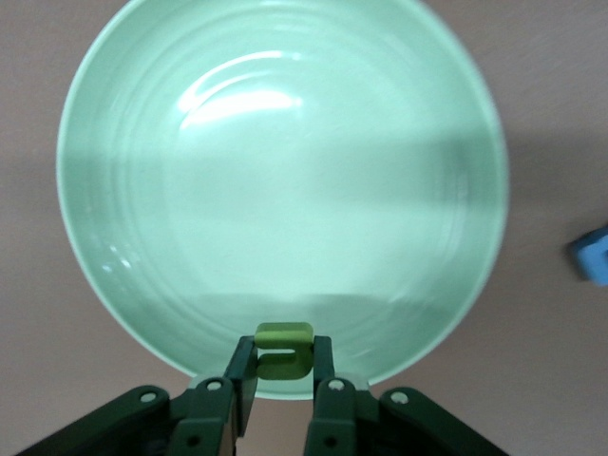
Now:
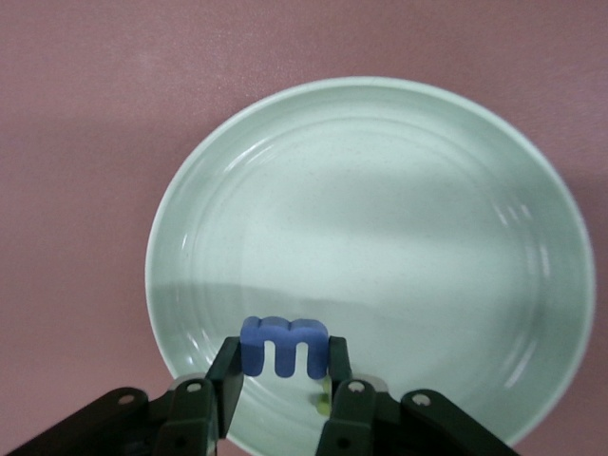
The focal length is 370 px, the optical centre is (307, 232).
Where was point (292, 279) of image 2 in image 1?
[214, 203]
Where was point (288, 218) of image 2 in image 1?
[197, 140]
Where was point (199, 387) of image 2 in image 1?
on the gripper
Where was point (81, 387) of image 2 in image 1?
[44, 353]
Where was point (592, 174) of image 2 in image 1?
[492, 34]
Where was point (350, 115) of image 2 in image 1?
[229, 15]
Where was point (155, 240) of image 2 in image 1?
[62, 178]
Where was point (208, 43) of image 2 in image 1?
out of view
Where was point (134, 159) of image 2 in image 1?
[40, 108]
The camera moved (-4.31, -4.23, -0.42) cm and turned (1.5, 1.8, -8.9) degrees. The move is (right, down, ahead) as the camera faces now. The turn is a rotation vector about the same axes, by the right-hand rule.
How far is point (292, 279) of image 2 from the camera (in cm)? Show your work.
Same point in image 1: (214, 203)
Lens distortion: small
Corrected for the turn = (214, 203) rotated by (-1.5, -1.8, 8.9) degrees = (207, 197)
Shift in x = 207 − 292 = -85 px
Pixels from centre = 207 − 307 = -100 px
Depth = (focal length × move right − pixels from centre × move ahead) ÷ shift = (370 × (-4.31) − (-100) × (-0.42)) ÷ (-85) = (-1594.7 − 42) ÷ (-85) = -1636.7 ÷ (-85) = 19.3 cm
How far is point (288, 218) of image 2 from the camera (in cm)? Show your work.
Same point in image 1: (197, 140)
Lens distortion: small
Corrected for the turn = (197, 140) rotated by (-1.5, -1.8, 8.9) degrees = (200, 133)
Shift in x = 200 − 288 = -88 px
Pixels from centre = 200 − 307 = -107 px
Depth = (focal length × move right − pixels from centre × move ahead) ÷ shift = (370 × (-4.31) − (-107) × (-0.42)) ÷ (-88) = (-1594.7 − 44.94) ÷ (-88) = -1639.64 ÷ (-88) = 18.6 cm
